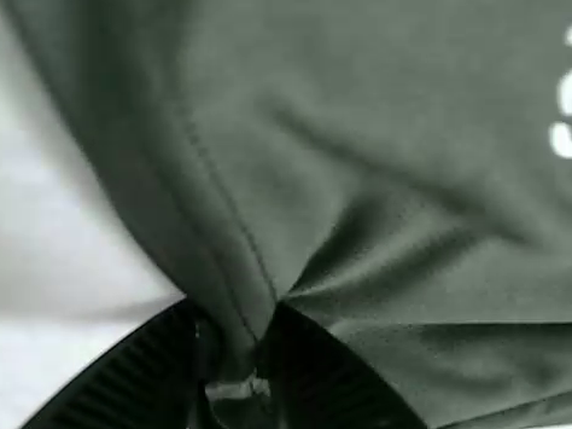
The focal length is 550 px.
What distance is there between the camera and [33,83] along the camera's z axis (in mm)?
78

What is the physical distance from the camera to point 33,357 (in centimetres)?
11.1

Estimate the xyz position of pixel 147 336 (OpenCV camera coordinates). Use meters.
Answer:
(-0.027, 0.024, 0.104)

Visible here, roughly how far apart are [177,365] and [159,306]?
0.016 meters

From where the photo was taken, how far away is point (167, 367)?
100 mm

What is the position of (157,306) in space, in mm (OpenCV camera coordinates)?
(-27, 19, 113)

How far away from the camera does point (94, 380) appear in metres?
0.093

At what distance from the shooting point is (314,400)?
0.095 m

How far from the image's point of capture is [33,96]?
7.9 centimetres

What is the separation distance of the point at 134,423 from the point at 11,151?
48mm

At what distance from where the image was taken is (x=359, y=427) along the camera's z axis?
89mm

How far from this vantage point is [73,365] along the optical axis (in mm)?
116

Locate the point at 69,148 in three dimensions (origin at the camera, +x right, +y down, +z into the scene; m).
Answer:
(-0.035, -0.011, 0.086)

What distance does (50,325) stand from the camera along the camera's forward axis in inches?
4.23
